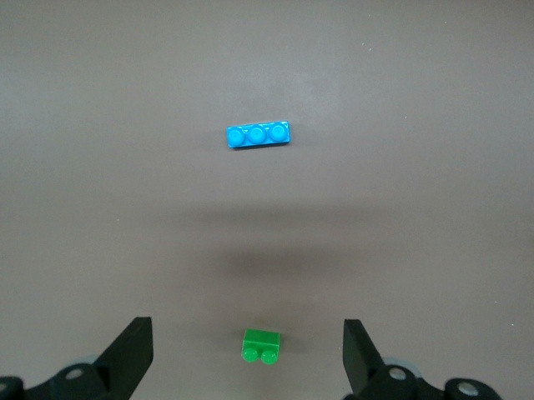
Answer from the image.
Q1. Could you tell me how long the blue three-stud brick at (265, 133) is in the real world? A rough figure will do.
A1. Around 9cm long.

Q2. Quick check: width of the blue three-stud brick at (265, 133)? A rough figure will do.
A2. Probably around 3cm.

